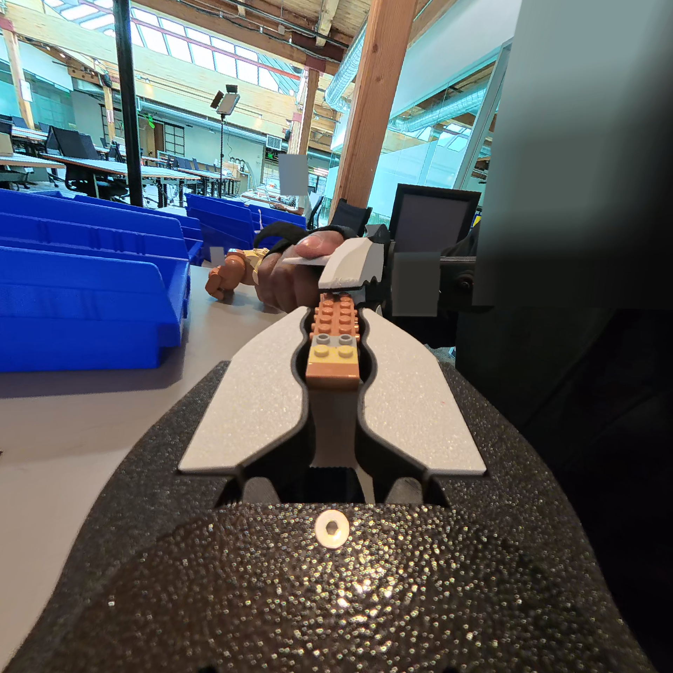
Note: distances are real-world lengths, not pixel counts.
straight-line distance pixel 315,53 to pixel 79,338 = 618.4 cm.
pixel 125,106 distance to camera = 107.8 cm.
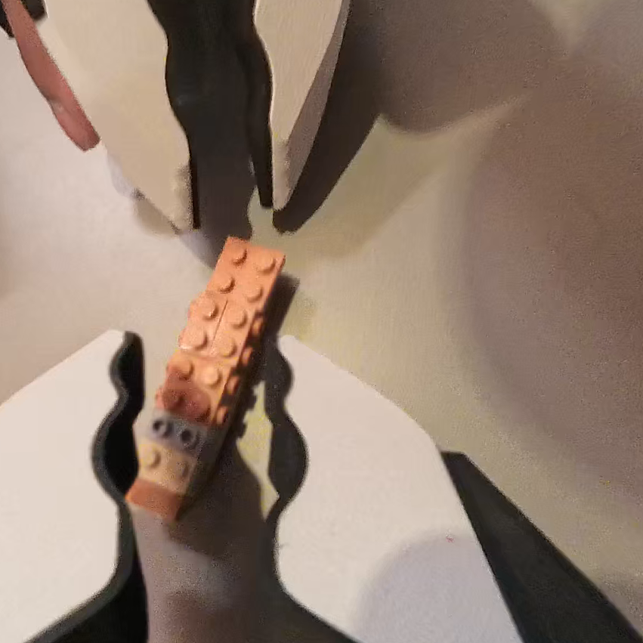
straight-line distance pixel 456,309 to pixel 341,183 = 4.8 cm.
pixel 32,521 distance to camera = 7.1 cm.
